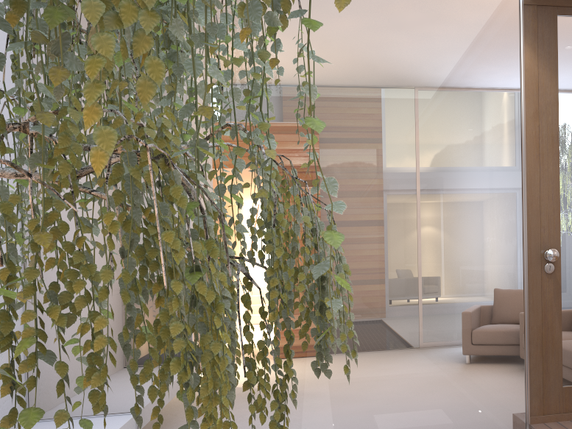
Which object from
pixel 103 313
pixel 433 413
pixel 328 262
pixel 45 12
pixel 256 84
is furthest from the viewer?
pixel 433 413

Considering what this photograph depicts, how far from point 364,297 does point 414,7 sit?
1.61 metres

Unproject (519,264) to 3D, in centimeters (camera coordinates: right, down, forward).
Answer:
(130, 27, 332)

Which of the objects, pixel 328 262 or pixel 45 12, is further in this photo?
pixel 328 262

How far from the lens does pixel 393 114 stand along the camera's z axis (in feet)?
11.2

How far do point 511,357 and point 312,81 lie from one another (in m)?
1.89

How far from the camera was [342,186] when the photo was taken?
11.1ft

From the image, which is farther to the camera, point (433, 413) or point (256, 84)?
point (433, 413)

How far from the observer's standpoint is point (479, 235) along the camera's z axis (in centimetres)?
335

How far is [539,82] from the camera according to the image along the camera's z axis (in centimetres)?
339

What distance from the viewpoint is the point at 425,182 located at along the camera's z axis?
338cm

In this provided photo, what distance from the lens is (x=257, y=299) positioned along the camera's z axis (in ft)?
11.1

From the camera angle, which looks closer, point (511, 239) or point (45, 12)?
point (45, 12)

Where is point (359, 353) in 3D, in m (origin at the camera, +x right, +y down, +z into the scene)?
(0.40, 0.75, 3.33)

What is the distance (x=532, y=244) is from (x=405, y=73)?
1.20 meters

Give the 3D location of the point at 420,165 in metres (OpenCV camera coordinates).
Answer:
(0.72, -0.27, 3.39)

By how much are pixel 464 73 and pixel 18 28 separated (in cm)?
257

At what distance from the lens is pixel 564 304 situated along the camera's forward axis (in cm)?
330

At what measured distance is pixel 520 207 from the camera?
3.35 m

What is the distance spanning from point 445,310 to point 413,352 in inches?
11.5

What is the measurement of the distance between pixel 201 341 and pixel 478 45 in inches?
117

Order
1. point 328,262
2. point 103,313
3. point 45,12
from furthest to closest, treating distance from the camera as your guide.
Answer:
point 103,313 → point 328,262 → point 45,12

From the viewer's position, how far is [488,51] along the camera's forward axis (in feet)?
11.2
